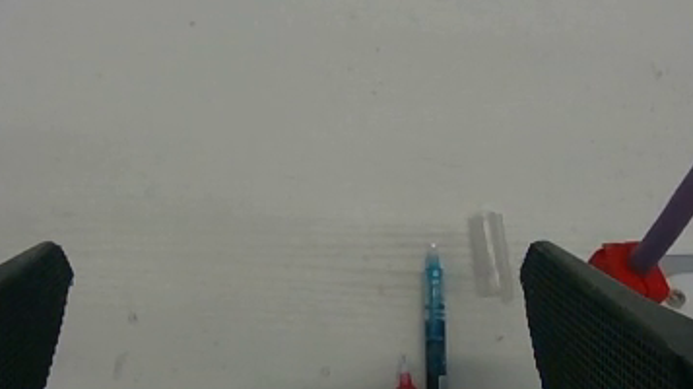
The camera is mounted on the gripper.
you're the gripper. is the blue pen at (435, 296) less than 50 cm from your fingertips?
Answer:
Yep
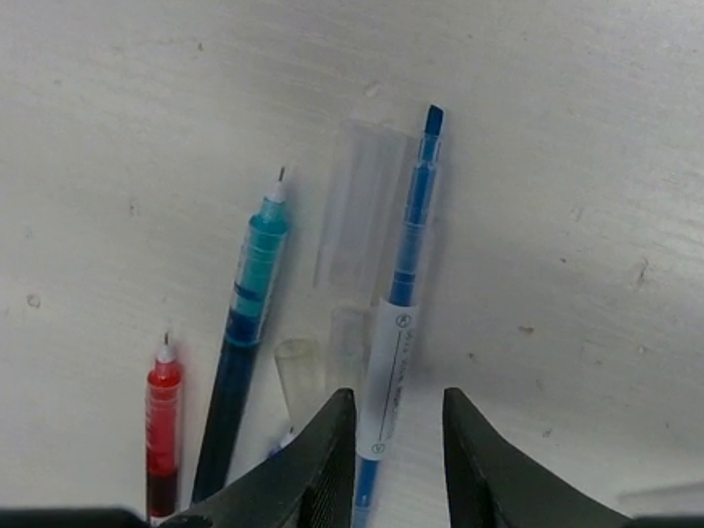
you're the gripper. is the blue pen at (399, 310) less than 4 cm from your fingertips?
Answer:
Yep
